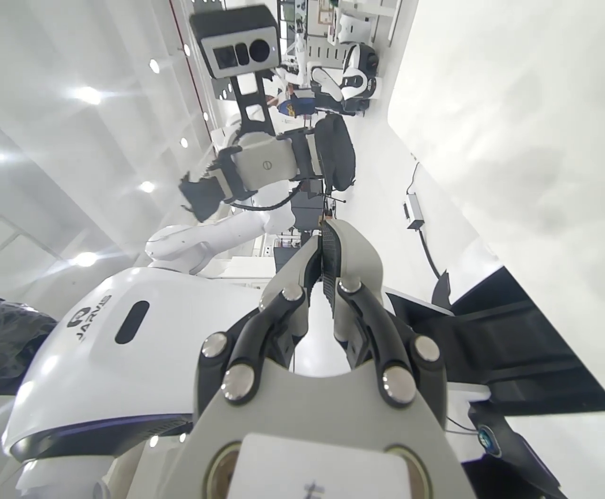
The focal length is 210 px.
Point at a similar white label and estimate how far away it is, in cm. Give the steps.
Position in the image: (322, 466)
Edge pixels: (235, 466), (407, 466)
Size in pixels = 407 - 235 = 172 px
True size ≈ 3.7 cm
Depth = focal length × true size / size in pixels = 210 × 3.7 / 172 = 4.5 cm
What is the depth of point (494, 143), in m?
0.277
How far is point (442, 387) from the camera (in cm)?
6.2
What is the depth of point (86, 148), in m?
3.657
